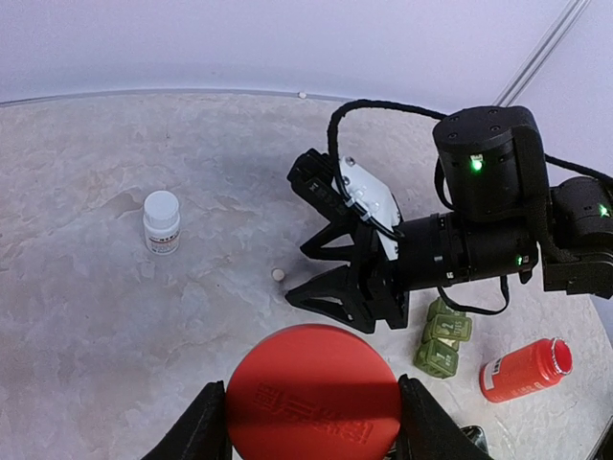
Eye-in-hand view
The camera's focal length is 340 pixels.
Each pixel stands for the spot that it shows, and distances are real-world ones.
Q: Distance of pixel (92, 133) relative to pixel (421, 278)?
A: 38.8 centimeters
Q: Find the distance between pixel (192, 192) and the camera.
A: 34.5 centimeters
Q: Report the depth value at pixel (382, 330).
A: 32.9 centimeters
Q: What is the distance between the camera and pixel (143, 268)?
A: 27.9 centimeters
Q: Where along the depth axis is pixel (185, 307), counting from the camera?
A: 27.5 centimeters
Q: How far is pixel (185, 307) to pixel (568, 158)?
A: 82.3 centimeters
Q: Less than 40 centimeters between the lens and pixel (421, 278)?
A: Yes
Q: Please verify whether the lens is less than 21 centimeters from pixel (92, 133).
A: No
